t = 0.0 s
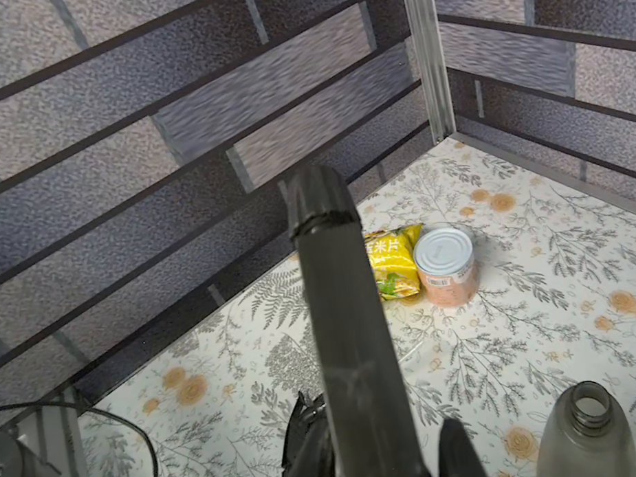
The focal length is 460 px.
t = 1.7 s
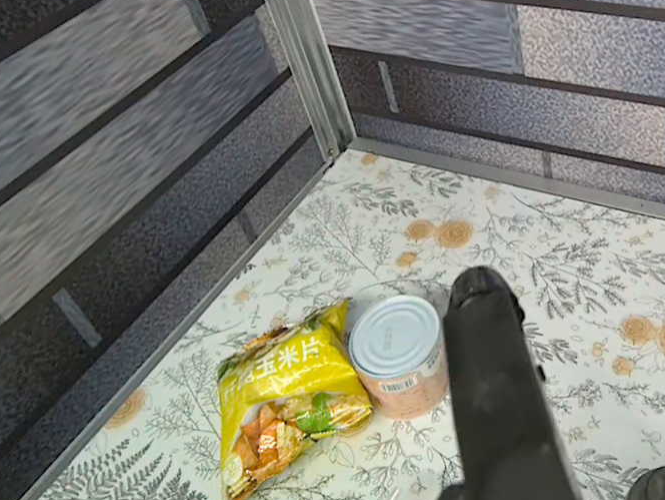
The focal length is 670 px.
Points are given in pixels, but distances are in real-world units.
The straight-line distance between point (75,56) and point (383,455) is 41cm.
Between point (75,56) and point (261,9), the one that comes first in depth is point (75,56).
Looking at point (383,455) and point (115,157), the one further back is point (115,157).
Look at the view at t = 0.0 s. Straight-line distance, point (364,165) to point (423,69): 20cm.
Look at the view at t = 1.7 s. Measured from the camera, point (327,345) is 62cm away.
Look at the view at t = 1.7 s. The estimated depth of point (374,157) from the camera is 84cm.
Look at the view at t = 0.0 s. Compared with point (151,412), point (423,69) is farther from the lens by 17cm.
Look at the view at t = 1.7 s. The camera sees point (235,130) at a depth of 82cm.
